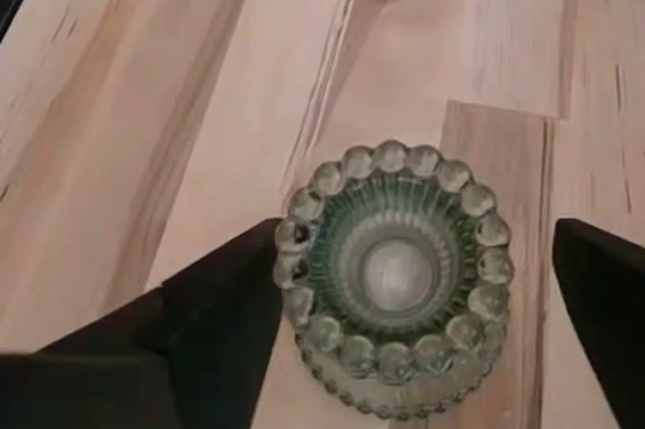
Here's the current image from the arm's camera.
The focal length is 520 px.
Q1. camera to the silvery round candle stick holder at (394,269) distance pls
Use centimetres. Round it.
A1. 11

